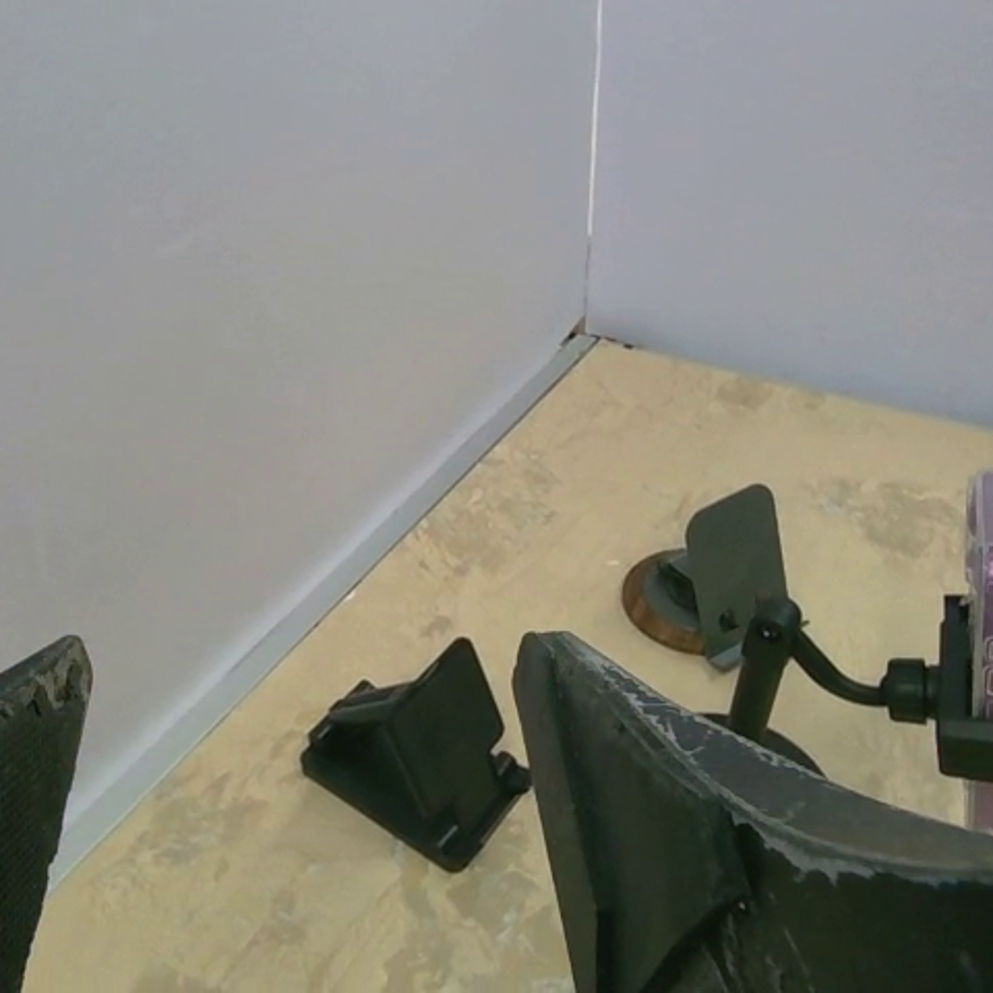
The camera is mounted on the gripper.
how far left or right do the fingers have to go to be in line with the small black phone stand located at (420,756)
3.4 centimetres to the right

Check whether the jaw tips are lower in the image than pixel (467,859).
no

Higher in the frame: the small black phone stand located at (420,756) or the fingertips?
the fingertips

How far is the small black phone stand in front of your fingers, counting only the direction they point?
11.8 centimetres

